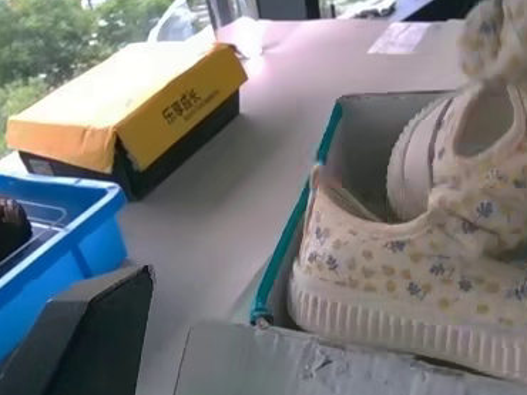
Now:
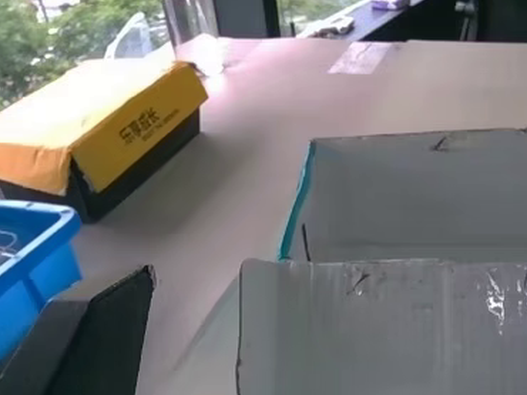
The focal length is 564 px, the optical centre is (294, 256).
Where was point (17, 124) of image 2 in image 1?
[66, 105]
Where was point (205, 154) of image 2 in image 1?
[245, 134]
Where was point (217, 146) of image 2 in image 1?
[256, 126]
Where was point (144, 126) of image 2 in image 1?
[186, 106]
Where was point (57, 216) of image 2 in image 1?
[104, 191]
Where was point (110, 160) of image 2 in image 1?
[153, 139]
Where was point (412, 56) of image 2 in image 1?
[453, 34]
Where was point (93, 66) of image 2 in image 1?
[136, 49]
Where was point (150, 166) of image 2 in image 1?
[191, 145]
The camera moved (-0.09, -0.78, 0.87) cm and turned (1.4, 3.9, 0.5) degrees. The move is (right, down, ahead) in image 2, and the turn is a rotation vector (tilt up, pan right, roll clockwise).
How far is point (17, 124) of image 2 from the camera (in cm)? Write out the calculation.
Same point in image 1: (66, 105)
Lens distortion: small
Corrected for the turn = (66, 105) rotated by (-1.4, -3.9, -0.5) degrees = (20, 118)
Parallax in y = 118 - 124 = -6 px, too small to triangulate
Estimated depth: about 47.9 cm
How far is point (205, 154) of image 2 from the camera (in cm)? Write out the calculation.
Same point in image 1: (245, 134)
Lens distortion: small
Corrected for the turn = (245, 134) rotated by (-1.4, -3.9, -0.5) degrees = (205, 148)
Parallax in y = 148 - 154 = -6 px, too small to triangulate
Estimated depth: about 55.8 cm
